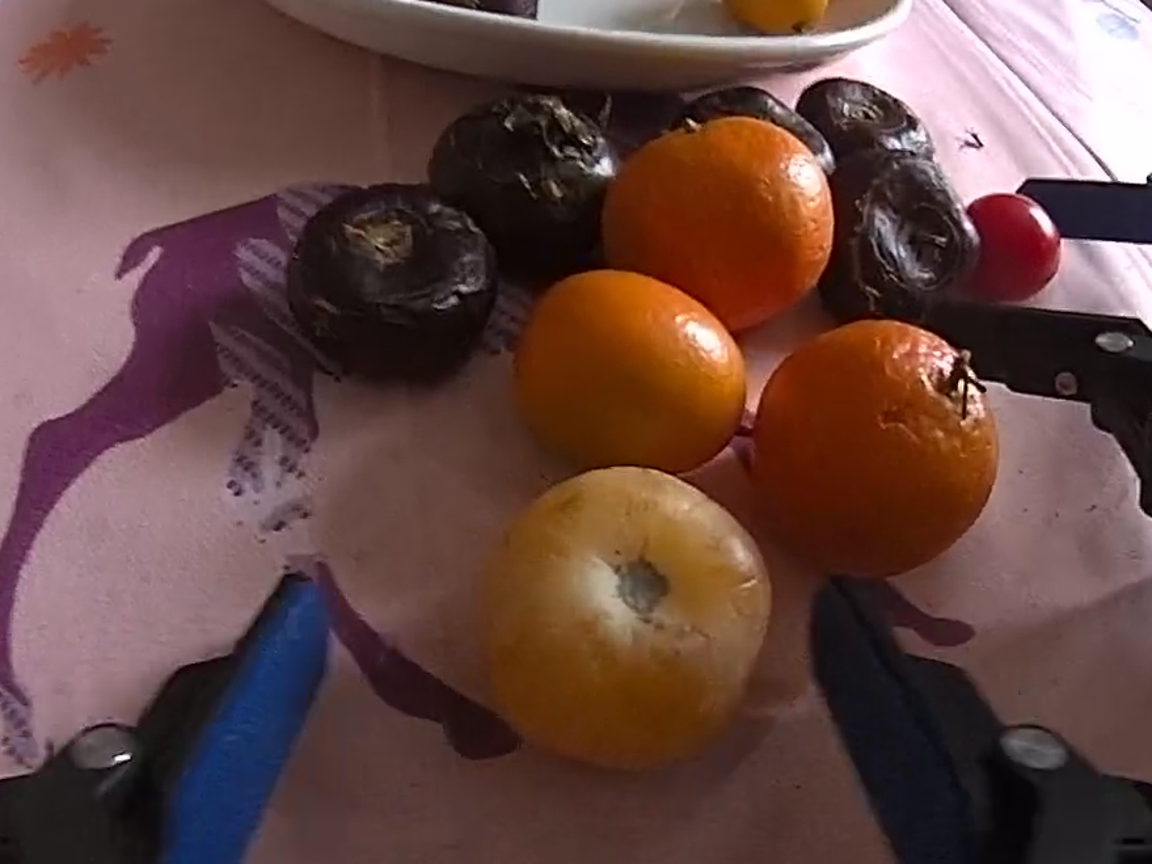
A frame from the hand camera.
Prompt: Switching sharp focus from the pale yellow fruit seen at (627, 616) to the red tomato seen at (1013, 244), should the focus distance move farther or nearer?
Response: farther

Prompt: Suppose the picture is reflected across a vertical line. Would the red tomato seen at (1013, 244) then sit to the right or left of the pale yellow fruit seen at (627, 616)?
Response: left

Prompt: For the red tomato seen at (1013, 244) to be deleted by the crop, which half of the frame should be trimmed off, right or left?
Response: right

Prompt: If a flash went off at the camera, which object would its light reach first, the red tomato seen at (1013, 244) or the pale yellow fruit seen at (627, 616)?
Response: the pale yellow fruit

